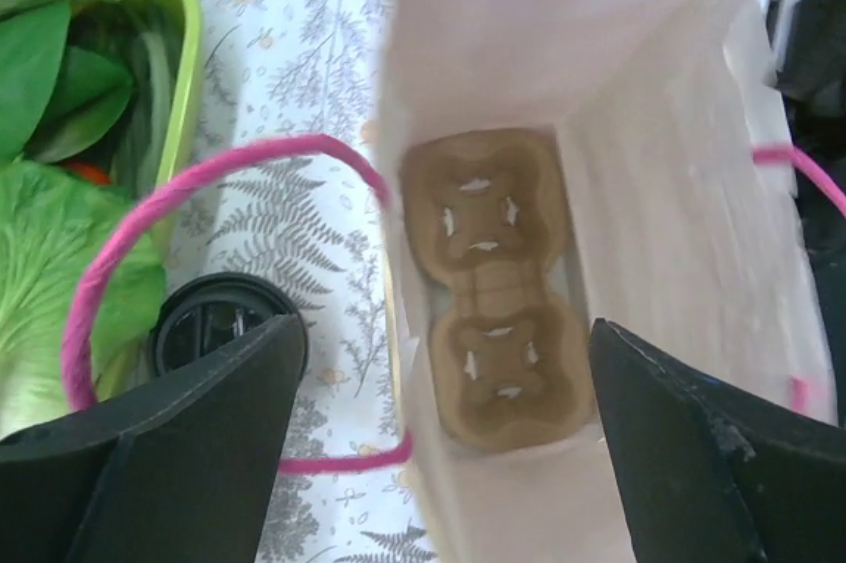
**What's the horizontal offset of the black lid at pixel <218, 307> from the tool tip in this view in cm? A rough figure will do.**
Should be 13cm left.

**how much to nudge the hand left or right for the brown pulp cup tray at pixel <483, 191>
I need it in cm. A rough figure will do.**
About 2cm right.

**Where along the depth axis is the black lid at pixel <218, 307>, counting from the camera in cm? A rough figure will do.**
Close to 32cm.

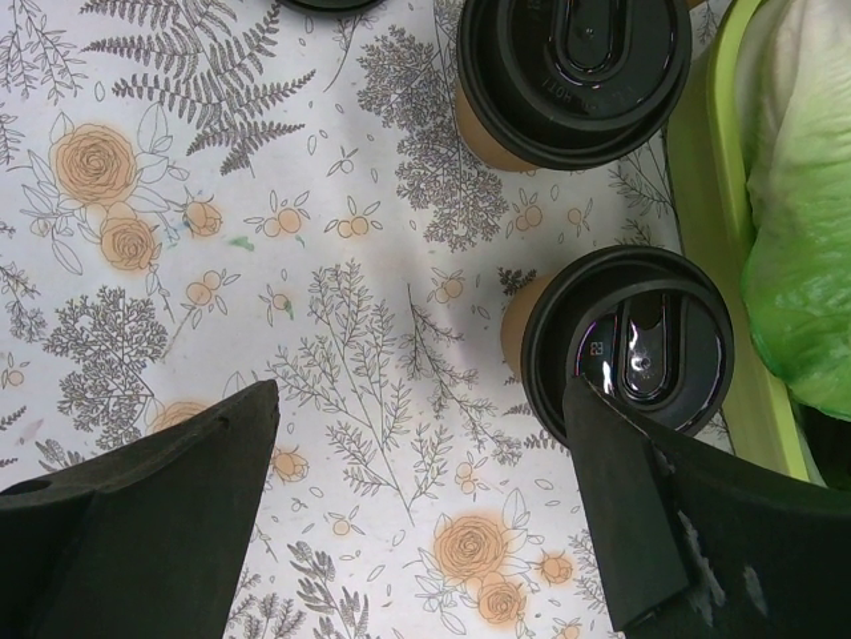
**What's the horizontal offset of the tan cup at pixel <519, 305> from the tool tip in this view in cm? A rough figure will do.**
Should be 5cm right.

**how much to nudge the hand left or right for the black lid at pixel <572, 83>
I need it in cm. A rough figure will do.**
About 5cm right.

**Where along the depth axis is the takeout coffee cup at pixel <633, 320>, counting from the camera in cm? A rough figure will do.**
Close to 19cm.

